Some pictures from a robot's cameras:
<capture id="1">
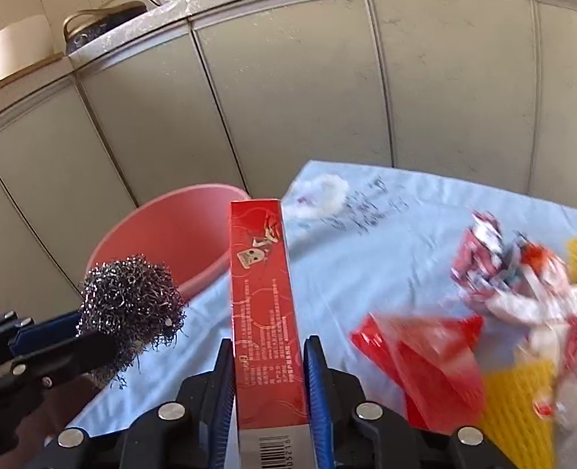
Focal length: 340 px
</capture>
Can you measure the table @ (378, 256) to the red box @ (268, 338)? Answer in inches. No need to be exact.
8 inches.
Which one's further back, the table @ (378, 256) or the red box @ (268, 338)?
The table.
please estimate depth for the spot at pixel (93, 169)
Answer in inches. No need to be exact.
33 inches.
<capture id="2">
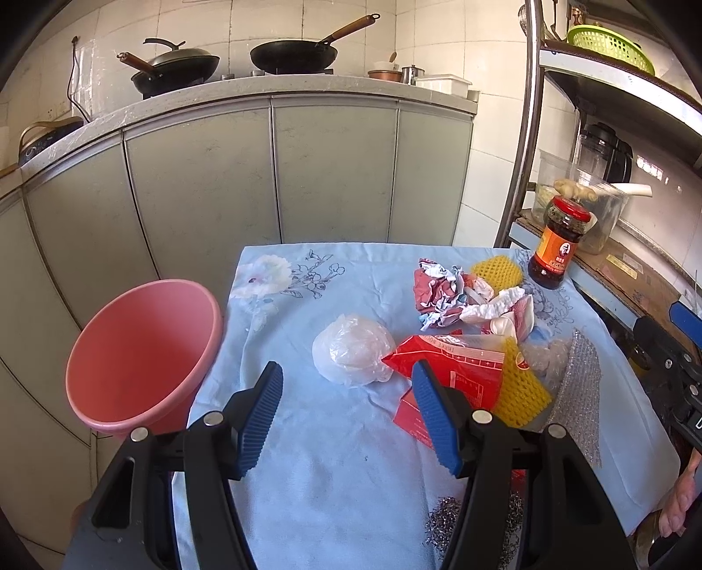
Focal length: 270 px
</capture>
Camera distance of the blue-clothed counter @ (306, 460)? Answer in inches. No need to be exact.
7 inches.
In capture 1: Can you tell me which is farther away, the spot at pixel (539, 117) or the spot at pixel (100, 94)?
The spot at pixel (100, 94).
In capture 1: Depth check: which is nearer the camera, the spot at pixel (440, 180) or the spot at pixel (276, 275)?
The spot at pixel (276, 275).
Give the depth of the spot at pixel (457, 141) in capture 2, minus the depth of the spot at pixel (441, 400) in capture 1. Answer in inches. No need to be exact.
28 inches.
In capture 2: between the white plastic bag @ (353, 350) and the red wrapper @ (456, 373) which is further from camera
The white plastic bag.
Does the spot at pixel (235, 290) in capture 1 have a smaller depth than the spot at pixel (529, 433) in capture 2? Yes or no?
No.
